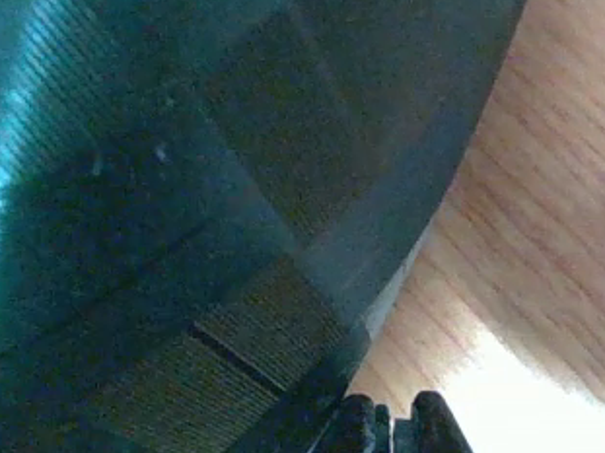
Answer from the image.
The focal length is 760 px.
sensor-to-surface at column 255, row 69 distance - 2.0 inches
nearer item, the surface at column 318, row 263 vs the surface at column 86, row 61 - the surface at column 86, row 61
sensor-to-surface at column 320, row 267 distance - 2.8 inches
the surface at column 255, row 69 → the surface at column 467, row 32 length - 1.3 inches
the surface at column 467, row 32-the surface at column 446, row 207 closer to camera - the surface at column 467, row 32
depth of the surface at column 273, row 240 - 2.5 inches
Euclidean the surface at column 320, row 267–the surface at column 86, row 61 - 1.4 inches
